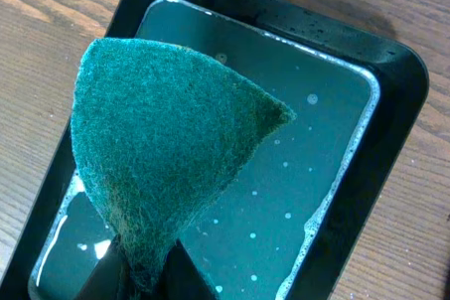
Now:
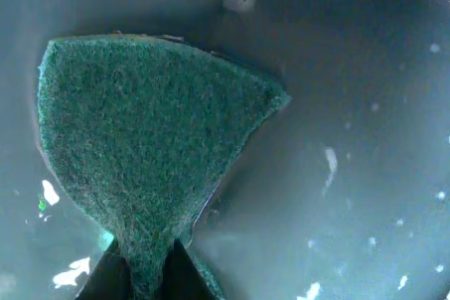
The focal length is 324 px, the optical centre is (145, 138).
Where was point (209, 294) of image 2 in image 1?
on the gripper
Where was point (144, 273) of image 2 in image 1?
on the gripper
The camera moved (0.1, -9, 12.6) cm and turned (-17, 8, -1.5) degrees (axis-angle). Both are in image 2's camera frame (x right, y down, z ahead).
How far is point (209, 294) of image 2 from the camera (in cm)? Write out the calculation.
Same point in image 1: it moves with the camera, so can't triangulate
Depth by eye ≈ 6.1 cm
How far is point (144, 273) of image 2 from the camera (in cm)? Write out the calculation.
Same point in image 1: it moves with the camera, so can't triangulate
Depth by eye ≈ 7.5 cm
